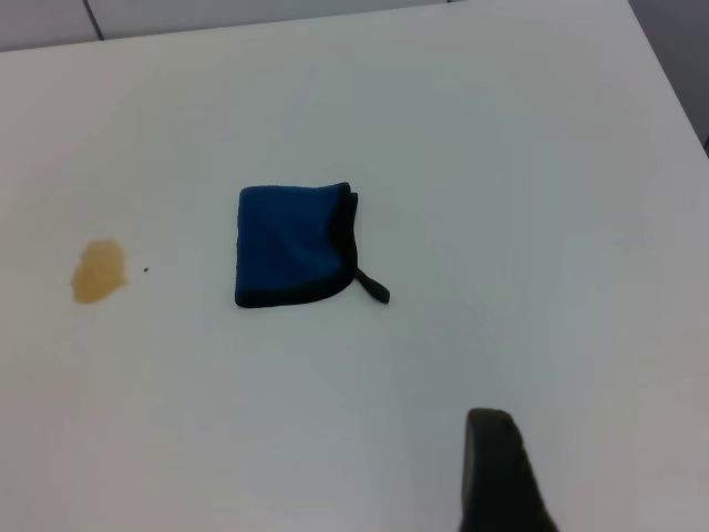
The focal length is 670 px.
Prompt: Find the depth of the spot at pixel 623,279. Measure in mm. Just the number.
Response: 559

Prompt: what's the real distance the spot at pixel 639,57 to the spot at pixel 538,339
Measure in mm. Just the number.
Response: 366

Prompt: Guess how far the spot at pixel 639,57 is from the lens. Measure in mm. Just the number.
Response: 713

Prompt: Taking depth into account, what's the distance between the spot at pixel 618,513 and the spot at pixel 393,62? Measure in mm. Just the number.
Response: 500

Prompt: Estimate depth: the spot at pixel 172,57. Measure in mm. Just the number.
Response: 773

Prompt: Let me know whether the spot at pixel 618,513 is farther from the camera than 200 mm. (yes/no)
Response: Yes

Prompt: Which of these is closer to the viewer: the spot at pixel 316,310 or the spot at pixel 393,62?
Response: spot at pixel 316,310

